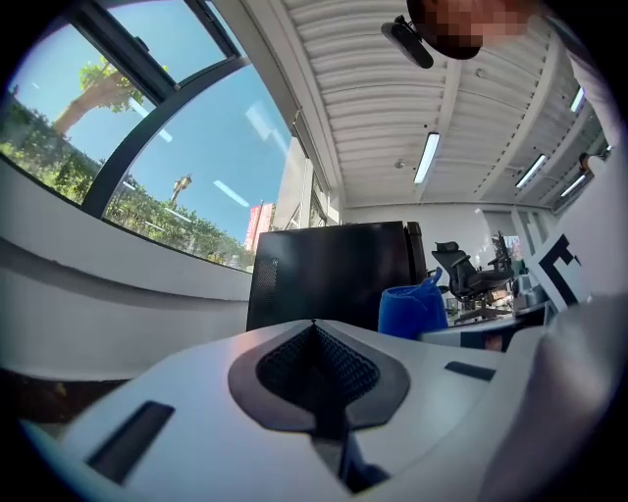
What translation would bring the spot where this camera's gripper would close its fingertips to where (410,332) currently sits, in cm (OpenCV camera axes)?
(9.5, 3.5, 1.6)

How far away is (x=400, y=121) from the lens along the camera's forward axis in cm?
174.9

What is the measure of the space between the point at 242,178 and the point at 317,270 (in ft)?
3.632

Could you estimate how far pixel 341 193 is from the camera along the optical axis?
133.58 inches

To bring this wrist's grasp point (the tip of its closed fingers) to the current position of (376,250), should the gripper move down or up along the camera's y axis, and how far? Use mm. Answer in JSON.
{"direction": "up", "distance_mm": 49}

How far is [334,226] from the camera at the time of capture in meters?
0.320

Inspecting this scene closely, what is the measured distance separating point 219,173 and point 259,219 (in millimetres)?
516

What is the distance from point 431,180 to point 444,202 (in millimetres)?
919

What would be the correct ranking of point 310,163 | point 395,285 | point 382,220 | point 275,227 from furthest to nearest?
point 382,220
point 310,163
point 275,227
point 395,285

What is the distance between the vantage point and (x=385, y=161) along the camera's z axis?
261.8 centimetres

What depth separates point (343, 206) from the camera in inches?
150.19

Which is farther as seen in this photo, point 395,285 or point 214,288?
point 214,288

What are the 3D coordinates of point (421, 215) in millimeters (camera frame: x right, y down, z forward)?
(2891, -876, 3362)

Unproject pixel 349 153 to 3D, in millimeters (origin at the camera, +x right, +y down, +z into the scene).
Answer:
(739, -1858, 2570)

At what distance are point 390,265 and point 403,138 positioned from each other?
10.063 ft

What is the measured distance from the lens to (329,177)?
2852mm

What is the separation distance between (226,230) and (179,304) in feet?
2.415

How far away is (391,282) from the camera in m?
0.250

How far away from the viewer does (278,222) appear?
1.565 meters

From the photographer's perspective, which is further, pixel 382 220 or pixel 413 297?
pixel 382 220

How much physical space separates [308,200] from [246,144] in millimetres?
1115

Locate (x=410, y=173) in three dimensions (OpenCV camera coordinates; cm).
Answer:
(221.6, -169.5, 277.1)

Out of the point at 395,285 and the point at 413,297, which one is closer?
the point at 413,297

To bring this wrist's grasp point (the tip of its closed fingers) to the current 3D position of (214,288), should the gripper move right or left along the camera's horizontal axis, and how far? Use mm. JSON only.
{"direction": "left", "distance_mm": 275}

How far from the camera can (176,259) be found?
26.1cm

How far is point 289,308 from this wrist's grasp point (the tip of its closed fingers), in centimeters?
20.5

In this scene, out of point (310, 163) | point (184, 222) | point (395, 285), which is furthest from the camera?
point (310, 163)
